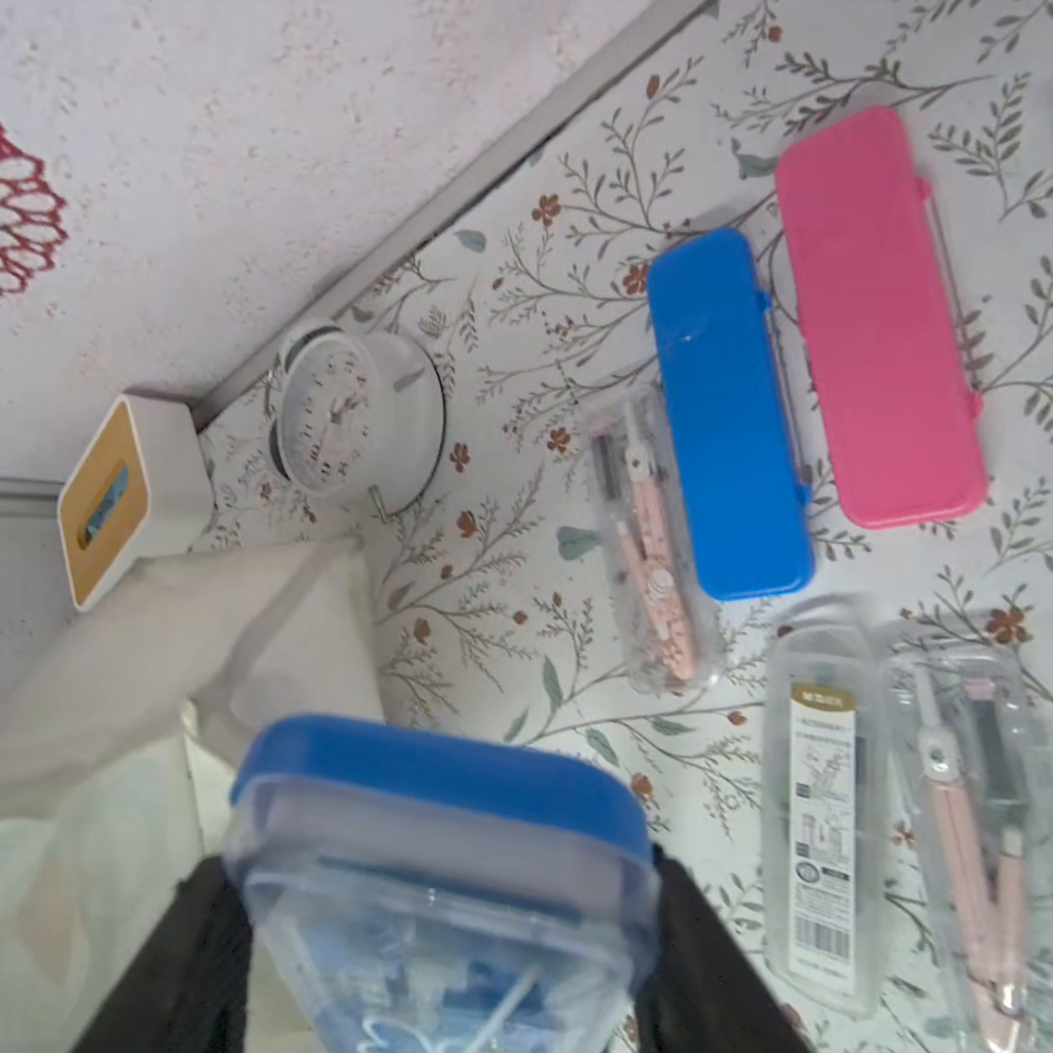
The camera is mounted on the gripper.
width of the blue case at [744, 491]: 2 inches
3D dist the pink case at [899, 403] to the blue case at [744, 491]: 3 inches
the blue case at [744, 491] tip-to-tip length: 6 inches
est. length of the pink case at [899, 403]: 6 inches
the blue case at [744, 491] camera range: 13 inches
